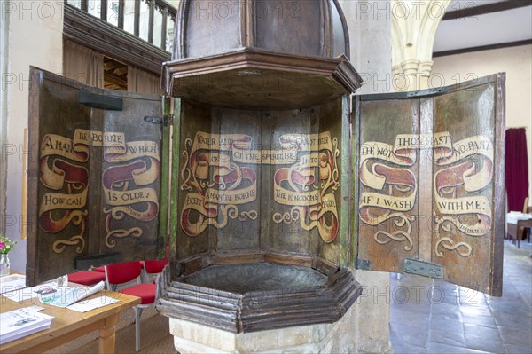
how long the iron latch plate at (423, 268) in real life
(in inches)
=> roughly 5.3 in
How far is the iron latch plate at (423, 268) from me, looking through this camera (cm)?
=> roughly 152.0 cm
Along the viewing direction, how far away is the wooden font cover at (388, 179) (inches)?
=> roughly 62.5 in
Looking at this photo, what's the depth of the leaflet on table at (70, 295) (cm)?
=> roughly 200.8 cm
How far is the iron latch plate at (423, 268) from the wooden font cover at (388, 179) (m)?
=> roughly 0.315 m
